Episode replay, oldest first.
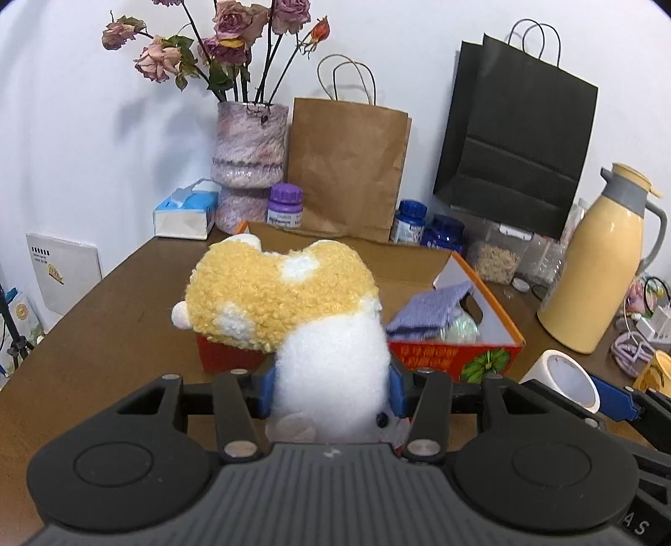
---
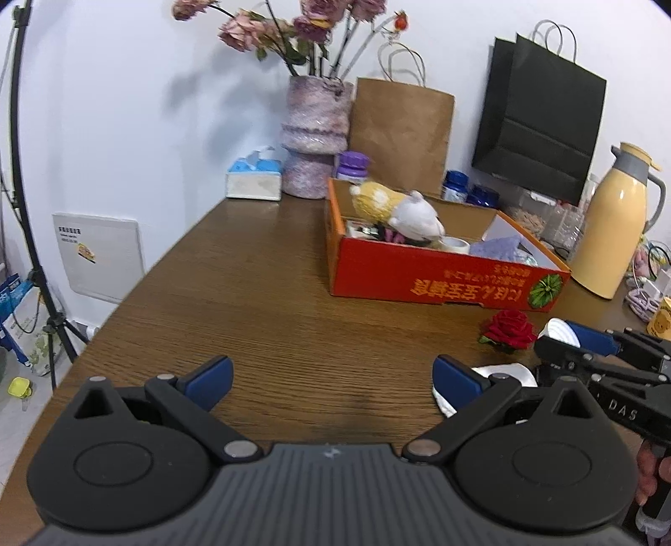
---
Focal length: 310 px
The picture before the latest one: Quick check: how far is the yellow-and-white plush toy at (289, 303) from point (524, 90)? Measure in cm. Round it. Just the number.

55

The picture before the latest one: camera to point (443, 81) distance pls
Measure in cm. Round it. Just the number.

49

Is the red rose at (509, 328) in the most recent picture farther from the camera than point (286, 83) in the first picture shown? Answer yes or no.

No

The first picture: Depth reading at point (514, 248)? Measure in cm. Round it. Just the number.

54

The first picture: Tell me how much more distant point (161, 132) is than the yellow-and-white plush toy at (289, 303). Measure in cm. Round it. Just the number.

44

